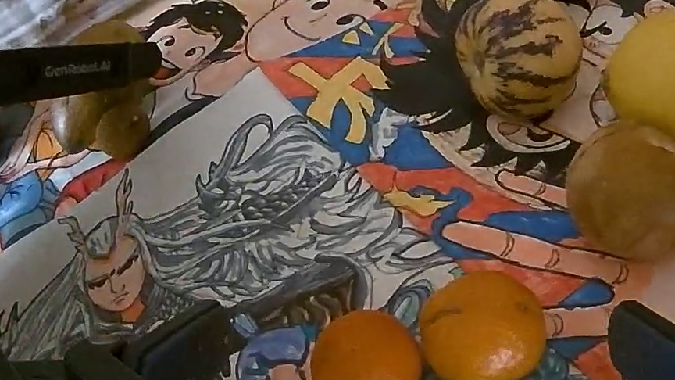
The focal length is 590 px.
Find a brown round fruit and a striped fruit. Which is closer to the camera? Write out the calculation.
Brown round fruit: pixel (640, 195), depth ≈ 16.7 cm
Striped fruit: pixel (519, 44), depth ≈ 21.5 cm
Compare the depths: 16.7 < 21.5
Closer: brown round fruit
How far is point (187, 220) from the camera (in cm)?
23.4
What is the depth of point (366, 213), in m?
0.22
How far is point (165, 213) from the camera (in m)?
0.24
